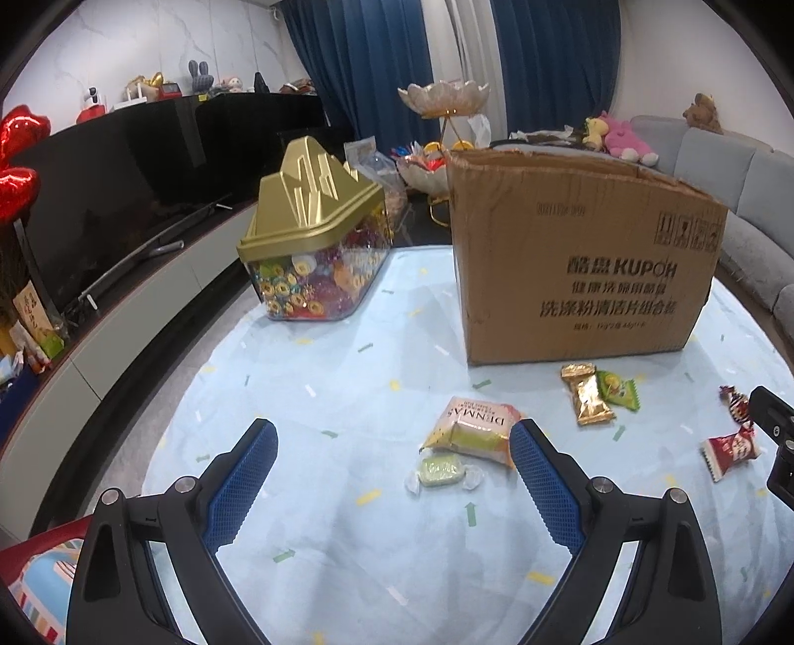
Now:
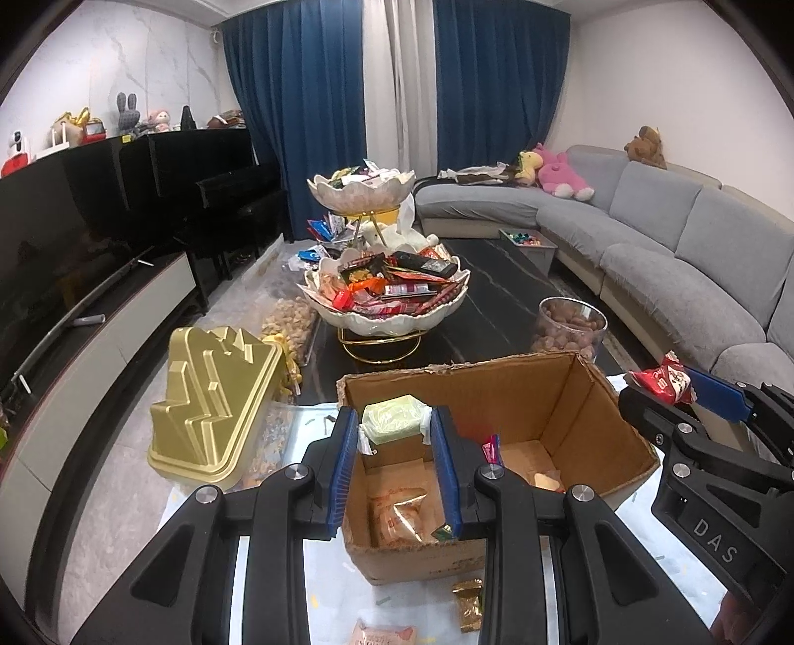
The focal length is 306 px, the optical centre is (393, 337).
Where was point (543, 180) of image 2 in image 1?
[610, 145]
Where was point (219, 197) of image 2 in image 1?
hidden
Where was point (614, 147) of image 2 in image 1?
[673, 116]
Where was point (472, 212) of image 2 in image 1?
hidden
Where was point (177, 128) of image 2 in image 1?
[251, 90]
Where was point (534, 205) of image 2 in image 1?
hidden
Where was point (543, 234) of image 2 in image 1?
hidden
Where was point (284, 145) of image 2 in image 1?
[356, 109]
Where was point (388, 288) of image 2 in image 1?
hidden
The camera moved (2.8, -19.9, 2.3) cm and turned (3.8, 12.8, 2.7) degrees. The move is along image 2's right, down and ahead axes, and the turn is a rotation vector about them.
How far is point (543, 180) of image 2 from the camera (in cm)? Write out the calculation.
In image 1: (610, 145)
Lens distortion: too large to triangulate
Depth ≈ 192.5 cm
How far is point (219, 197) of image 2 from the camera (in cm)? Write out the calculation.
In image 1: hidden, so can't triangulate
Depth ≈ 134.3 cm
